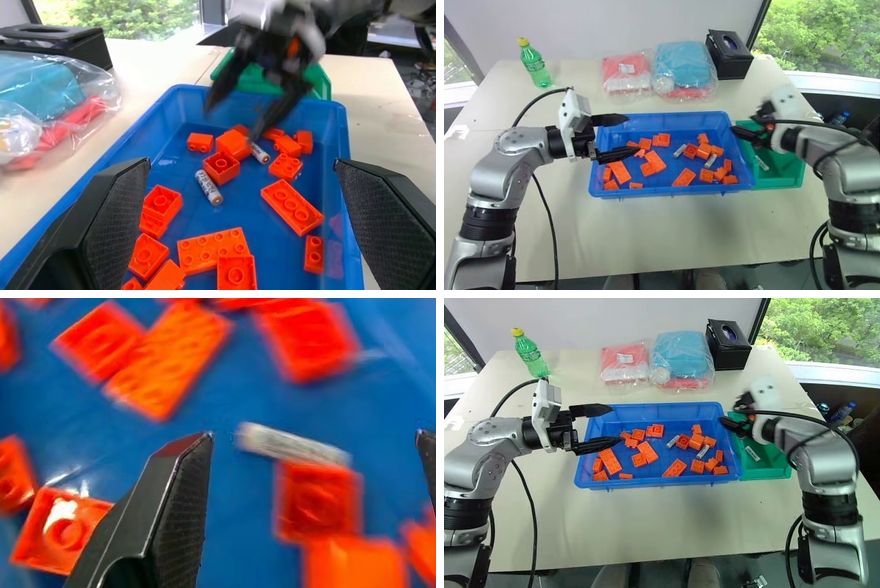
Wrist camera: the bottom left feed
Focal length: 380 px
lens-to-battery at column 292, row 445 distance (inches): 7
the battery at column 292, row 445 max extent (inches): 2
